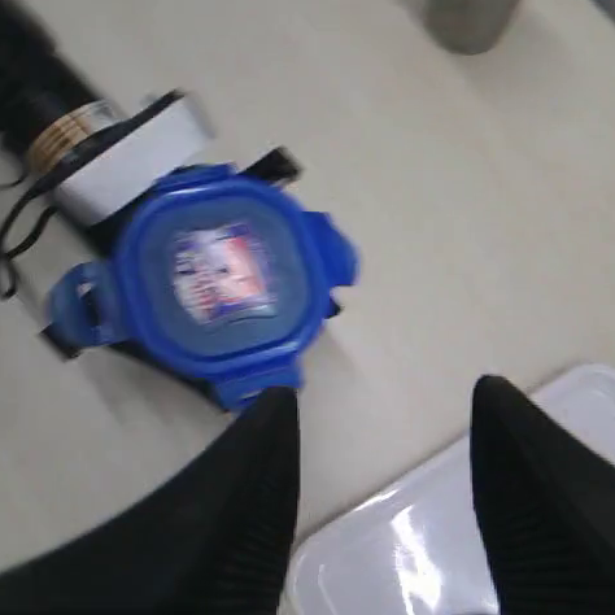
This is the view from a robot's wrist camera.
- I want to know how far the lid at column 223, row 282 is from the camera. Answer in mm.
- It's about 273 mm away.
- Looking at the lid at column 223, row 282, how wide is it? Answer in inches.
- Just about 3.3 in.
